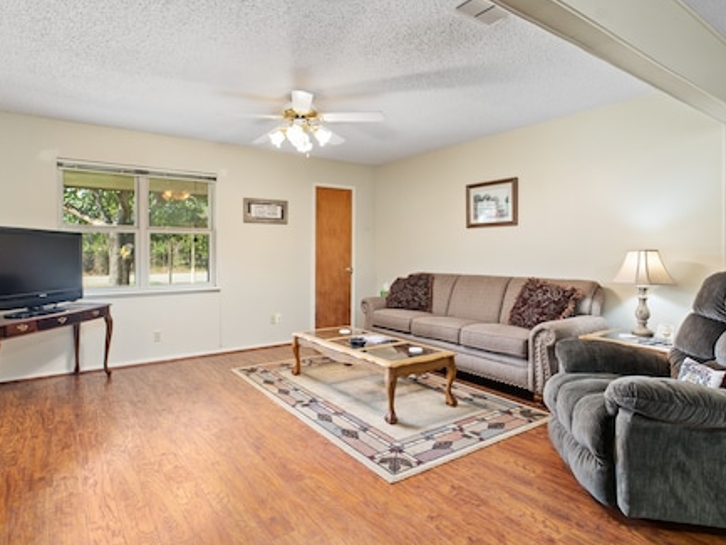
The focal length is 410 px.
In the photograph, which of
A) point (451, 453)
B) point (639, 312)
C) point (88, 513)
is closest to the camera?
point (88, 513)

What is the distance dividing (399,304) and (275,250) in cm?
164

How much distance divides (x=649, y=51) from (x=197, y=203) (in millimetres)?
4007

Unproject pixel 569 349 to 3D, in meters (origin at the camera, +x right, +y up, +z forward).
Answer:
(1.19, -0.44, 2.75)

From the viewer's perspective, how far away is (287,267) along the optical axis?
17.1 ft

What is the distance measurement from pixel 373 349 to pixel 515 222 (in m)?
2.26

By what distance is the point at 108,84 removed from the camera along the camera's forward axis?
9.05ft

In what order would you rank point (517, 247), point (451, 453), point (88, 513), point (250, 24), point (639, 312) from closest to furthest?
point (88, 513)
point (250, 24)
point (451, 453)
point (639, 312)
point (517, 247)

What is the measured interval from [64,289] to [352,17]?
3173 millimetres

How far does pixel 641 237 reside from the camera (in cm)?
383

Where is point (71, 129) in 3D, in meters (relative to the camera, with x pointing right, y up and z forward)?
(-2.84, 1.39, 3.53)

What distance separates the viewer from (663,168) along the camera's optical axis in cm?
368

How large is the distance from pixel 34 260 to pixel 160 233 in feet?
4.45

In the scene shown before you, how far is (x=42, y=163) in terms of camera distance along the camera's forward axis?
11.2 feet

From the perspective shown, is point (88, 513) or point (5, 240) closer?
point (88, 513)

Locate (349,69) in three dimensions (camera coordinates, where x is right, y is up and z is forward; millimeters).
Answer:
(-112, 1391, 2755)

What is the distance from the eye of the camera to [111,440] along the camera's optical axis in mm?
2468

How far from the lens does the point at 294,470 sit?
2.31 m

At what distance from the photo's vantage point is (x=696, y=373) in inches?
95.9

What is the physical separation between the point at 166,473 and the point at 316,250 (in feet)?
11.9

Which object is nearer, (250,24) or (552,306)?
(250,24)

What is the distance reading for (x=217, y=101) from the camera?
3180mm

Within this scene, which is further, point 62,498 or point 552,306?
point 552,306
